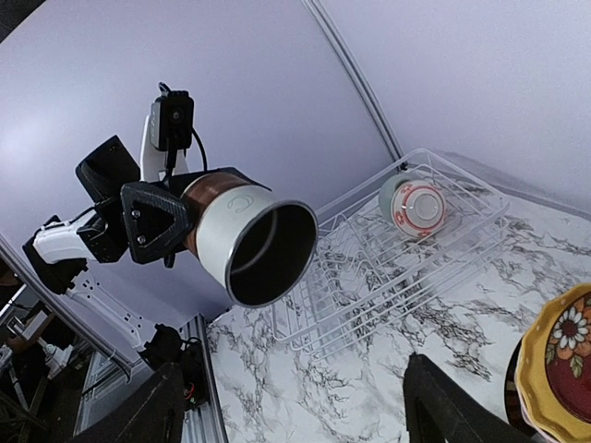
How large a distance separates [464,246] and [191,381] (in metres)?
0.615

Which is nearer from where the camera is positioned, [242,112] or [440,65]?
[440,65]

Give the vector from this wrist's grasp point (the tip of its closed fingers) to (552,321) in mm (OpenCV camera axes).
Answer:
(299, 66, 168)

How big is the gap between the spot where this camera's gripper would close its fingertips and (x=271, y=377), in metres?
0.501

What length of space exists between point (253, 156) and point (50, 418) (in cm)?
360.3

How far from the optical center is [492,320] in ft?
1.231

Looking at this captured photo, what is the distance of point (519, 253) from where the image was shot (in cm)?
42.5

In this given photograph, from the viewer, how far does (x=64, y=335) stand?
1167mm

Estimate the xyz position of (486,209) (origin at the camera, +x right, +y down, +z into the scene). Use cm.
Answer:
(39.1, -2.0, 54.7)

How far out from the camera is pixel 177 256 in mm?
779

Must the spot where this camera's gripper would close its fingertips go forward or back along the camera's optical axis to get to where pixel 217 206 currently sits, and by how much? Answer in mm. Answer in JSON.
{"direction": "forward", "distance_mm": 98}

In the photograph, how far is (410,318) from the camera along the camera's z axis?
0.471 m

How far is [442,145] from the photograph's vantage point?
2.248 ft

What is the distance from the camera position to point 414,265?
1.832 ft

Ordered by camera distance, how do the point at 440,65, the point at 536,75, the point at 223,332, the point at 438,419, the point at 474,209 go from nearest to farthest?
the point at 438,419, the point at 536,75, the point at 440,65, the point at 474,209, the point at 223,332

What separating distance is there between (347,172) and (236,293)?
72.4 centimetres

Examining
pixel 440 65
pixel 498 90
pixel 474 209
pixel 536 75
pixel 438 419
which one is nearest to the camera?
pixel 438 419

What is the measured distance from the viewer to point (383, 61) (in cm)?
66.8

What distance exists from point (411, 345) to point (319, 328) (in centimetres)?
19.3

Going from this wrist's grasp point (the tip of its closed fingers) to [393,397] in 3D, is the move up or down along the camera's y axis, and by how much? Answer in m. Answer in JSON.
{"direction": "down", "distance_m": 0.197}

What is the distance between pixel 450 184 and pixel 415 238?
0.597 ft

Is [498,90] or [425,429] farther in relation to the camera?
[498,90]

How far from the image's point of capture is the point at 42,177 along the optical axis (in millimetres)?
616

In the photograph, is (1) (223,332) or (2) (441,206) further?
(1) (223,332)

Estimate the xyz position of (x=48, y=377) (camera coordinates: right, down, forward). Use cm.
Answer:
(-108.8, 71.7, 103.4)

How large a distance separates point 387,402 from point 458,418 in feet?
1.296

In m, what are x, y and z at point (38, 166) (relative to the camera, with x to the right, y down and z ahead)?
(-0.611, -0.128, 0.605)
